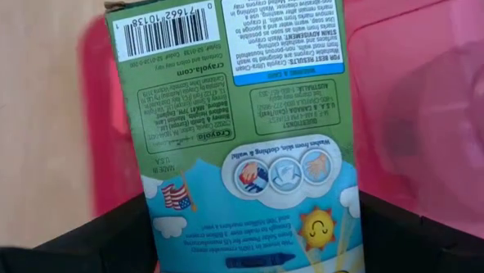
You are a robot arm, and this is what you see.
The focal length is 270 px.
lateral move to align with the green-white packet at 242,138	Left: 0.5 centimeters
